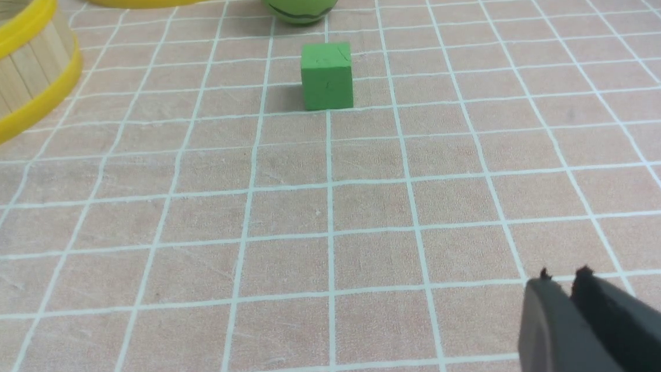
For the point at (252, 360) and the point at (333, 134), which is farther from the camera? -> The point at (333, 134).
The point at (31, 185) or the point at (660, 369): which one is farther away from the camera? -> The point at (31, 185).
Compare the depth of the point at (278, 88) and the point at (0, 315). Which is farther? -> The point at (278, 88).
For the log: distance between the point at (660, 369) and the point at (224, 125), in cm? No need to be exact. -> 33 centimetres.
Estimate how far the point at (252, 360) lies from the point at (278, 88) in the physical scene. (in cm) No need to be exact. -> 22 centimetres.
